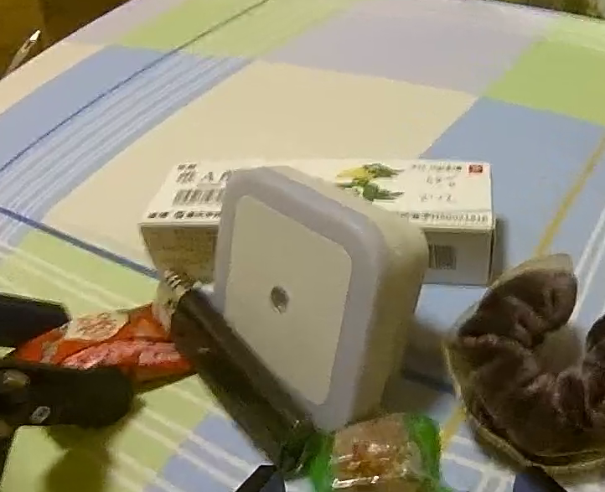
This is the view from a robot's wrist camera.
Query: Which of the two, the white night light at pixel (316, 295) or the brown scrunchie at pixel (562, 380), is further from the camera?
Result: The white night light.
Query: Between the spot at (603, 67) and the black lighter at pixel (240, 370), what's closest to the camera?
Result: The black lighter at pixel (240, 370).
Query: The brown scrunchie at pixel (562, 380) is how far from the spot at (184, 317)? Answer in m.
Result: 0.116m.
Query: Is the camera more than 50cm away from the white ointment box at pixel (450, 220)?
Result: Nope.
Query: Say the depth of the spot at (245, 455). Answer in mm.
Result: 176mm.
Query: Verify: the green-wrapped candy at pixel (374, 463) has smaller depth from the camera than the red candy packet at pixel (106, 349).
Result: Yep.
